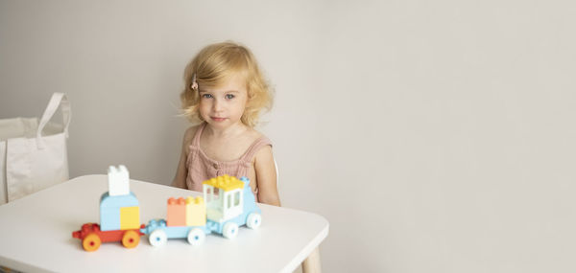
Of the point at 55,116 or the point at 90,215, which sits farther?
the point at 55,116

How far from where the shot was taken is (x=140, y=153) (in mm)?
1496

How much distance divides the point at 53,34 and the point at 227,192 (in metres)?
1.14

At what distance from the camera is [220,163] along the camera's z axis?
3.81ft

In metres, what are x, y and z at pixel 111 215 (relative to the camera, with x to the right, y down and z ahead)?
(-0.27, 0.12, 0.75)

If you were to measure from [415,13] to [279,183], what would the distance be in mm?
542

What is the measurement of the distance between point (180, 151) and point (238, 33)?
0.40 metres

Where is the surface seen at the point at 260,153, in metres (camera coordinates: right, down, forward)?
(-0.06, 0.04, 1.16)

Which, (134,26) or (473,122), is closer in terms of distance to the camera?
(473,122)

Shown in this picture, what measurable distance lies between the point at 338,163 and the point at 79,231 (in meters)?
0.63

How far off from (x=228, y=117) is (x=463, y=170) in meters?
0.53

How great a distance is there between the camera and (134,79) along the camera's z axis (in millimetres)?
1452

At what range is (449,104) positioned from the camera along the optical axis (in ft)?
3.36

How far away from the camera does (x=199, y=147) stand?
1.21m

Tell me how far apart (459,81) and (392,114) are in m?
0.16

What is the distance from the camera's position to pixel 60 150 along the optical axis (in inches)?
49.9

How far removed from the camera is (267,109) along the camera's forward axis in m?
1.23

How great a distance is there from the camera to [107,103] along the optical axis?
1526 mm

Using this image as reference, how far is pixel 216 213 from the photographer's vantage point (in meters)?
0.79

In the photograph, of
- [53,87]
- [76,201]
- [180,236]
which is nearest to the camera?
[180,236]

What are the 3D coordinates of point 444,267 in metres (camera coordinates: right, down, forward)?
(0.35, 0.29, 1.10)

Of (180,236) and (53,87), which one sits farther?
(53,87)

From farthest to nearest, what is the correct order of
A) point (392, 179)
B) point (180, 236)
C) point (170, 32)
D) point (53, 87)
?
1. point (53, 87)
2. point (170, 32)
3. point (392, 179)
4. point (180, 236)
